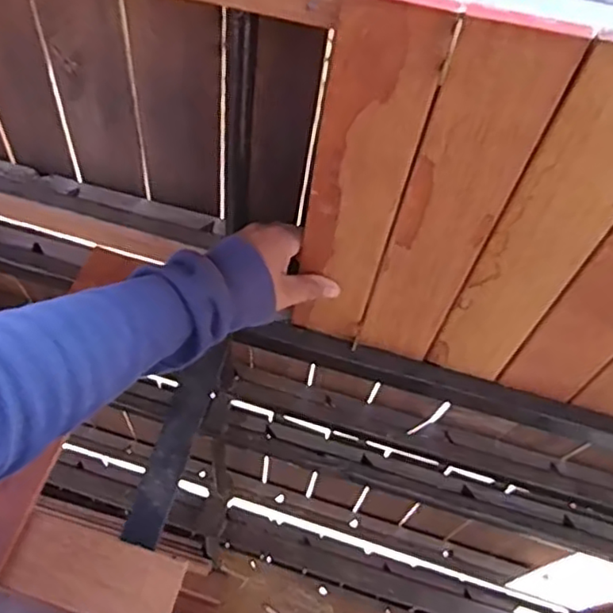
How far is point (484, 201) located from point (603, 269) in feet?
0.34

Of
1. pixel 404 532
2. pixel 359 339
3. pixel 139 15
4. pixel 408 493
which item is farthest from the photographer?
pixel 404 532

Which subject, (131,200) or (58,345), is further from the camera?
(131,200)

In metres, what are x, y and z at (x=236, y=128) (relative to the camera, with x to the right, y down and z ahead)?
(-0.056, -0.137, 0.499)

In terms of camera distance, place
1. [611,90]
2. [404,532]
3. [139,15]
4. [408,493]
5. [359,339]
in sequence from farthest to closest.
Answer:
[404,532] → [408,493] → [359,339] → [139,15] → [611,90]

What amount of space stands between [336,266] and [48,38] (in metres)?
0.31

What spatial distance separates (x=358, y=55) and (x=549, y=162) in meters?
0.14

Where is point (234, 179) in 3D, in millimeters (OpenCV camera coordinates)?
(-62, -106, 541)

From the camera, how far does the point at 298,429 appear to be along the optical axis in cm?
83.3

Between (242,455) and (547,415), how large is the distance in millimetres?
542

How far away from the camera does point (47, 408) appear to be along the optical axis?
38.1 centimetres

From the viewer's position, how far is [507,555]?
104.2cm

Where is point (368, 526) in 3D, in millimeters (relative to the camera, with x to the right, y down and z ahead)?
(103, 375, 1070)

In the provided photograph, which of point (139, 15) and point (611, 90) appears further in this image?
point (139, 15)

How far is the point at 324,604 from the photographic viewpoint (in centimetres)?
127.3

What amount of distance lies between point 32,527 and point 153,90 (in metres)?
0.39

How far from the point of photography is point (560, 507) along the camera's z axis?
812mm

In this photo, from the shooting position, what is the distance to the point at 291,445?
82.8 cm

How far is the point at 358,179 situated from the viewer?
1.530 ft

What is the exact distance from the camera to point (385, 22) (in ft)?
1.22

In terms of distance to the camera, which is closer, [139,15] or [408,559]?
[139,15]

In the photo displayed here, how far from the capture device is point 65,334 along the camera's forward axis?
0.40m

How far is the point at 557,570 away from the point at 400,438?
457 mm
